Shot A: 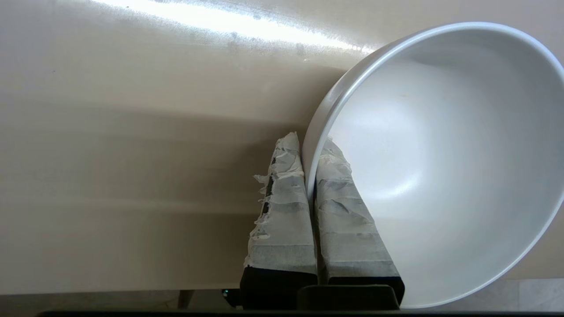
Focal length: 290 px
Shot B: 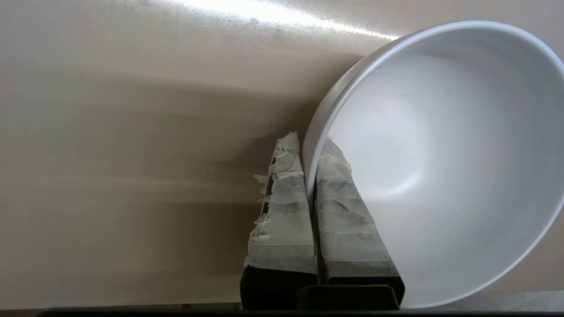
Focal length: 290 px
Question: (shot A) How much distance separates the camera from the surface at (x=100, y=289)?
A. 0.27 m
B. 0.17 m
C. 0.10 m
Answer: B.

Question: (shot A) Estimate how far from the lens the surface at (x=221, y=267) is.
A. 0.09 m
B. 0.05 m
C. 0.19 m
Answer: C.

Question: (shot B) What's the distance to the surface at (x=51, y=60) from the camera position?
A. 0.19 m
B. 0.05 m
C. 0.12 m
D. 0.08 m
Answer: C.

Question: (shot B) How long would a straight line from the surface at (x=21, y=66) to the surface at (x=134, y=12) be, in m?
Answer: 0.05 m

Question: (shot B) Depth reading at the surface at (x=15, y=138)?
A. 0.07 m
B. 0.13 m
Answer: B.

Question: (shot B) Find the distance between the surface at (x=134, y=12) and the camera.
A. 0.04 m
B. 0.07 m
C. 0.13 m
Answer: C.

